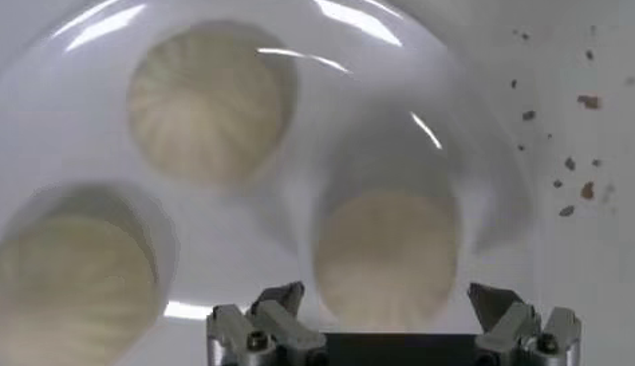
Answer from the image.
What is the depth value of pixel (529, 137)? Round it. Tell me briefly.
Close to 26 centimeters.
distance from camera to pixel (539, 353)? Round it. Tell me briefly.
Estimated at 14 centimeters.
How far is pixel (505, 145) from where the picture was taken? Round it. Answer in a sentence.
I'd estimate 25 centimeters.
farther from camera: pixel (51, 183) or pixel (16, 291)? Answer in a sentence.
Pixel (51, 183) is more distant.
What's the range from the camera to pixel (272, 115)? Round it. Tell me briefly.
24 centimeters, roughly.
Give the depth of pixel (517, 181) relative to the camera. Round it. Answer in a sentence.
The depth is 24 centimeters.
